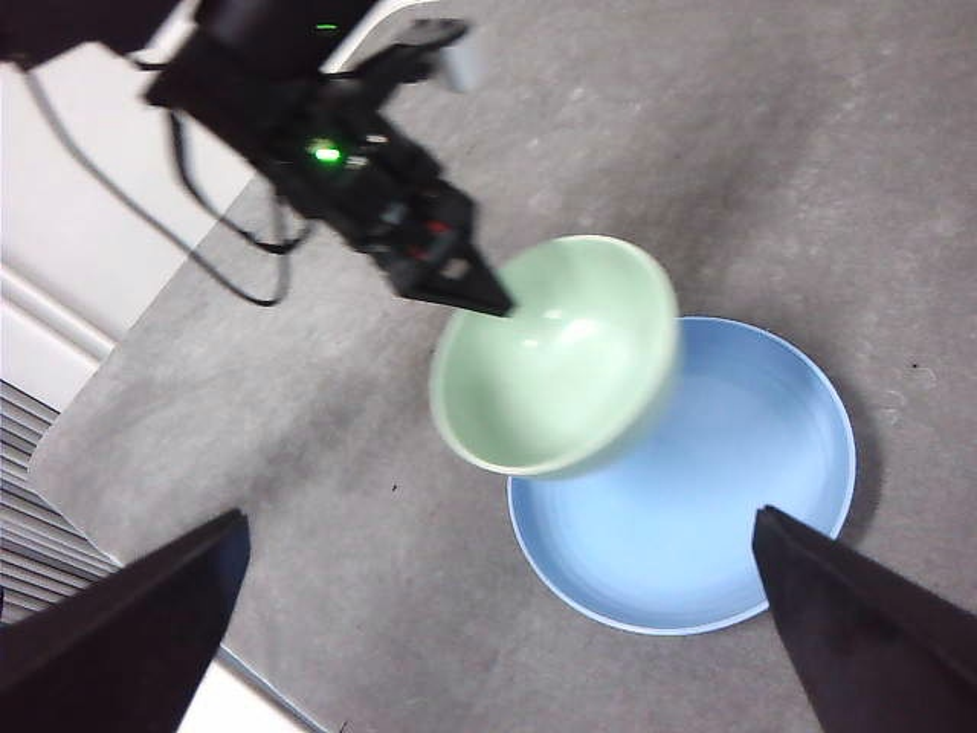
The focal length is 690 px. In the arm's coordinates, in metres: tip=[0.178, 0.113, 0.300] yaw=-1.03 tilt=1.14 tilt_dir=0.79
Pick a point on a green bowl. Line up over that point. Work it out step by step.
Green bowl: at (559, 353)
Spot straight below the gripper: below the picture
Error right in the picture: about -0.061 m
Error up in the picture: about 0.217 m
Picture right, in the arm's axes = (cos(yaw), sin(yaw)) = (cos(-1.03), sin(-1.03)) = (0.515, -0.857)
Picture up, in the arm's axes = (-sin(yaw), cos(yaw)) = (0.857, 0.515)
Move = error right * picture right + error up * picture up = -0.061 * (0.515, -0.857) + 0.217 * (0.857, 0.515) = (0.155, 0.164) m
Goal = tip + move = (0.178, 0.113) + (0.155, 0.164) = (0.333, 0.277) m
Length of the move = sqrt(0.155^2 + 0.164^2) = 0.226 m
Lined up before the move (within 0.02 m)? 0.226 >= 0.02, so no
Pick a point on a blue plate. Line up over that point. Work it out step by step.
Blue plate: at (704, 504)
Spot straight below the gripper: below the picture
Error right in the picture: about -0.007 m
Error up in the picture: about 0.138 m
Picture right, in the arm's axes = (cos(yaw), sin(yaw)) = (cos(-1.03), sin(-1.03)) = (0.515, -0.857)
Picture up, in the arm's axes = (-sin(yaw), cos(yaw)) = (0.857, 0.515)
Move = error right * picture right + error up * picture up = -0.007 * (0.515, -0.857) + 0.138 * (0.857, 0.515) = (0.115, 0.077) m
Goal = tip + move = (0.178, 0.113) + (0.115, 0.077) = (0.293, 0.190) m
Length of the move = sqrt(0.115^2 + 0.077^2) = 0.138 m
Lined up before the move (within 0.02 m)? 0.138 >= 0.02, so no
